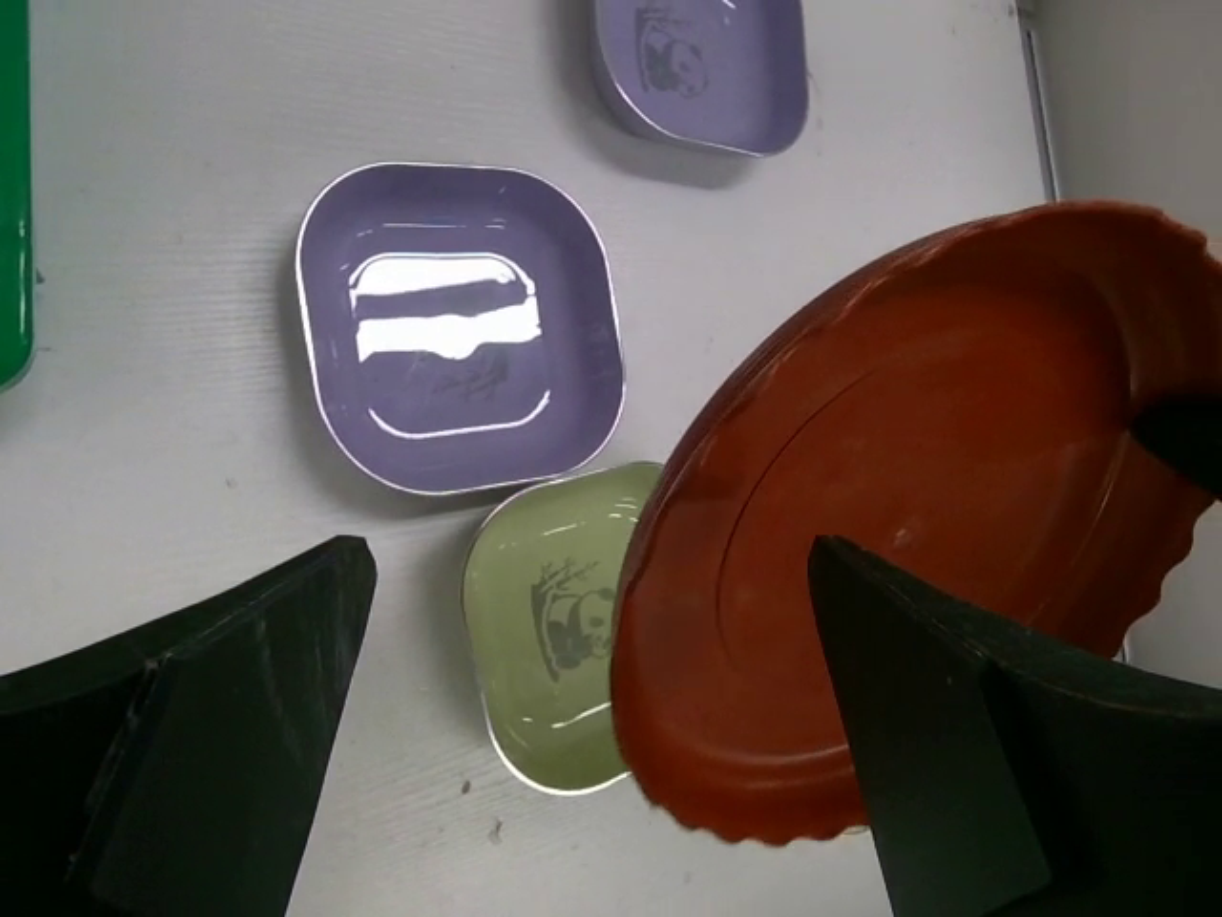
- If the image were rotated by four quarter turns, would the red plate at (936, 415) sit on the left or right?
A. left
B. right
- B. right
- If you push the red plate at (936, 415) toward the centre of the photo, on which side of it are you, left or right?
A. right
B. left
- A. right
